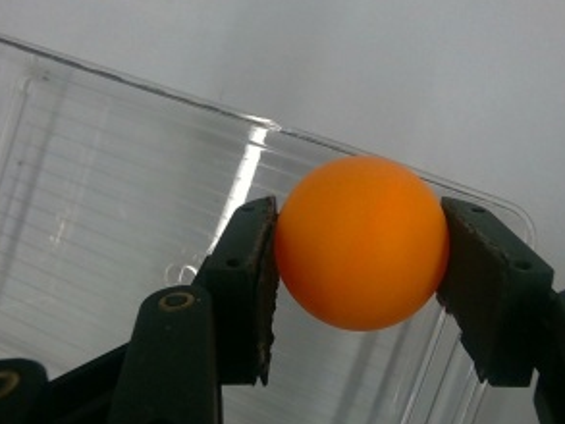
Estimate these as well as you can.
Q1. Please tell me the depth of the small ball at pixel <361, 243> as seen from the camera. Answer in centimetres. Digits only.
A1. 7.4

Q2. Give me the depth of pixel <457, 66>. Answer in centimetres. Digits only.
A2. 18.6

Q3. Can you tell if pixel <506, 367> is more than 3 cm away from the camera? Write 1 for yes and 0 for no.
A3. 1

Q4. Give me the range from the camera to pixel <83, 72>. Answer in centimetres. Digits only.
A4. 23.8

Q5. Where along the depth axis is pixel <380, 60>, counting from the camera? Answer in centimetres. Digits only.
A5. 19.6

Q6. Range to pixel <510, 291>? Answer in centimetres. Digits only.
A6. 5.9

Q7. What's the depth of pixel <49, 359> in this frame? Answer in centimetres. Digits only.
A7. 24.4

